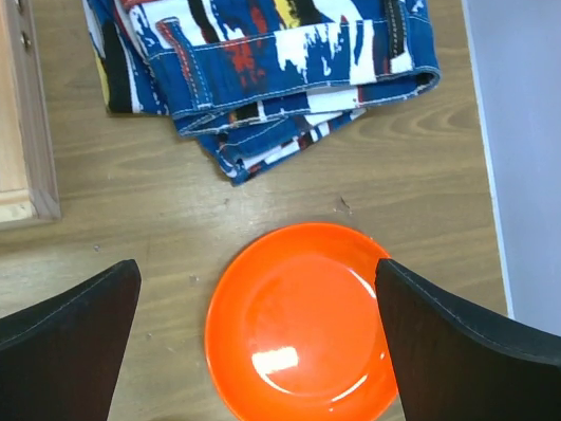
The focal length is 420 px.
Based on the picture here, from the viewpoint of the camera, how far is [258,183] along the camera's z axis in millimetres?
297

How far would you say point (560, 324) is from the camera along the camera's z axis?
33.4cm

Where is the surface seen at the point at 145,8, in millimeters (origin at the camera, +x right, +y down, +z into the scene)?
(-81, -120, 246)

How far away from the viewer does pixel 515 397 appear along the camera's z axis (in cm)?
6.5

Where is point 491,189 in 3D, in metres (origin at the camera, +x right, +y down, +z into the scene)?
(0.174, -0.017, 0.343)

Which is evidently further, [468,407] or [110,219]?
[110,219]

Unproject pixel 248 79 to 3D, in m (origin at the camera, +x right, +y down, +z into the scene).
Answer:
(-0.020, -0.082, 0.261)

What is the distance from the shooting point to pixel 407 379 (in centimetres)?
11.7

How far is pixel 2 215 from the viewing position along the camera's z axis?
0.700 ft

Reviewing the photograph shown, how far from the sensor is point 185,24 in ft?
0.833

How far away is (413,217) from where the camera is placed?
0.323 metres

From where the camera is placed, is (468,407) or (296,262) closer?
(468,407)

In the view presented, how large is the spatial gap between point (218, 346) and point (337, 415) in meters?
0.100

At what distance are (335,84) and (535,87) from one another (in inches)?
7.00

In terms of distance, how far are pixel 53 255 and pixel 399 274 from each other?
231mm

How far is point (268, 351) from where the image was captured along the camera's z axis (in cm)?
28.9

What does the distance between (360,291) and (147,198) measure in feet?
0.547

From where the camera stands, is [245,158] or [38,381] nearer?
[38,381]

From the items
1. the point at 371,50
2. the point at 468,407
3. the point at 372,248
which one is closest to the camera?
the point at 468,407

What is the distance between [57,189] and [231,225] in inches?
4.61

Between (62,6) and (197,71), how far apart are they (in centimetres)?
11.2

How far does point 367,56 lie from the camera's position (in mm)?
269

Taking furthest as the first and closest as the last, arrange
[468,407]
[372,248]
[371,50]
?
[372,248], [371,50], [468,407]
